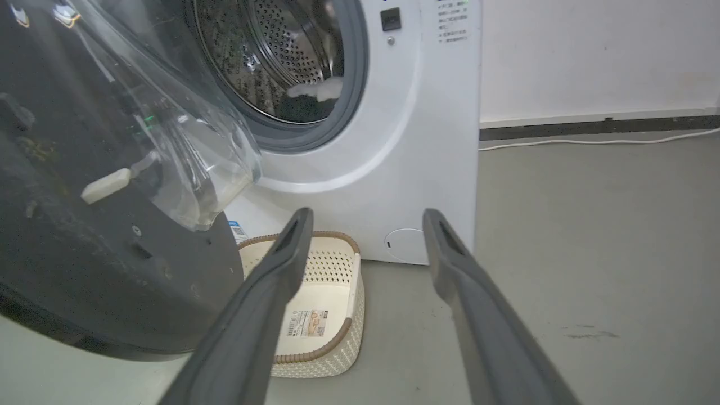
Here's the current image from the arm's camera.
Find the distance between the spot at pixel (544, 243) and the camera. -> 58.7 centimeters
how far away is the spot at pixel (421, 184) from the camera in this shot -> 43.7 centimeters
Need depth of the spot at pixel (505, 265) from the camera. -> 57.2 centimeters
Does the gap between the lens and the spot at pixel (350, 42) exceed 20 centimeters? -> yes
